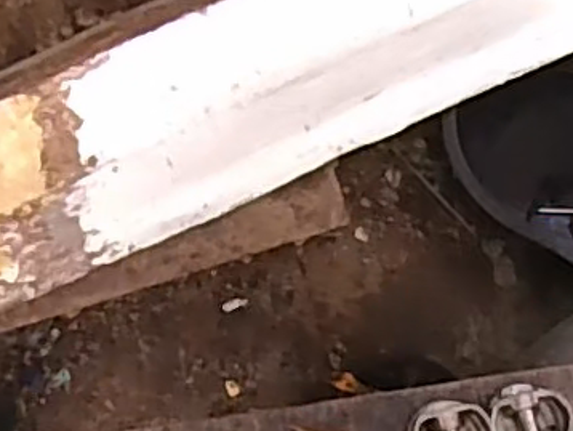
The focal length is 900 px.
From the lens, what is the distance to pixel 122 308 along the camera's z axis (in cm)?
138.1

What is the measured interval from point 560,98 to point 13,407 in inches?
37.78

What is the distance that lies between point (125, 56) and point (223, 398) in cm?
54.3

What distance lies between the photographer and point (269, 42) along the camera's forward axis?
1153 mm

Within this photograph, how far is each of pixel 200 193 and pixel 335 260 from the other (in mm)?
269

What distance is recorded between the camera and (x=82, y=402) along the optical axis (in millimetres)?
1352

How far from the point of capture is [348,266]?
1409 millimetres

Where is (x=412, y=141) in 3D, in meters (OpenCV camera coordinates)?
(0.207, -0.122, 1.470)

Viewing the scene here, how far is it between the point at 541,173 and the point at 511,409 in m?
0.685

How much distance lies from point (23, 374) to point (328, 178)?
53.9 cm

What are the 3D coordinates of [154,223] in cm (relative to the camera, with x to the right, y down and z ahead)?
(-18.5, 1.0, 127.0)

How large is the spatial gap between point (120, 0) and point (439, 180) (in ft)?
1.901

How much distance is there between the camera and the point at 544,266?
137.1cm

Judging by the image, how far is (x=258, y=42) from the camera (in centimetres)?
114.9

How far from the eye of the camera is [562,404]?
32.79 inches

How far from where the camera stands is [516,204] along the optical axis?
142.7cm

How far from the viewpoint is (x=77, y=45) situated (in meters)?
1.150

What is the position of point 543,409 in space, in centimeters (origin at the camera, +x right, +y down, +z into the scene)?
(23.5, 17.5, 83.1)
